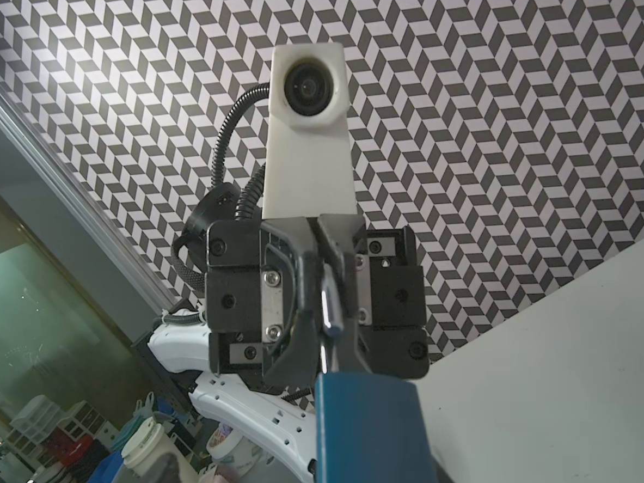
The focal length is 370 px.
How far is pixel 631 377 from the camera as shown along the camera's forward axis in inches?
15.90

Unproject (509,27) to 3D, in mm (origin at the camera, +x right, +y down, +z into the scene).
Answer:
(267, -290, 568)

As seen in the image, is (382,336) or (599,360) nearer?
(382,336)

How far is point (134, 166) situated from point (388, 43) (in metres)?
0.46

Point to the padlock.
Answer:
(370, 439)

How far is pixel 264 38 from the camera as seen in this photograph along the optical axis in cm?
57.2

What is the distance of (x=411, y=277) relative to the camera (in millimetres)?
179

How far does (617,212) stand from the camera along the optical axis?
63.3cm

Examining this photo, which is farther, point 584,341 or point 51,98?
point 51,98

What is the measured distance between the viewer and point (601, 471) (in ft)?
1.15

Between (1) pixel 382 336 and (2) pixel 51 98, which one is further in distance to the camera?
(2) pixel 51 98

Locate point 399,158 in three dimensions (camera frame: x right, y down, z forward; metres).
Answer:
(0.126, -0.126, 0.619)

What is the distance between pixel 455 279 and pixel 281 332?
58.7cm

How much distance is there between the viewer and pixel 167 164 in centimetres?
62.6

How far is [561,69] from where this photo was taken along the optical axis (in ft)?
1.91

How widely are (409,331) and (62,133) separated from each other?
2.324 feet

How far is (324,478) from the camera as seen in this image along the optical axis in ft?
0.22

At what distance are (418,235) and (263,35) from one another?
395 millimetres
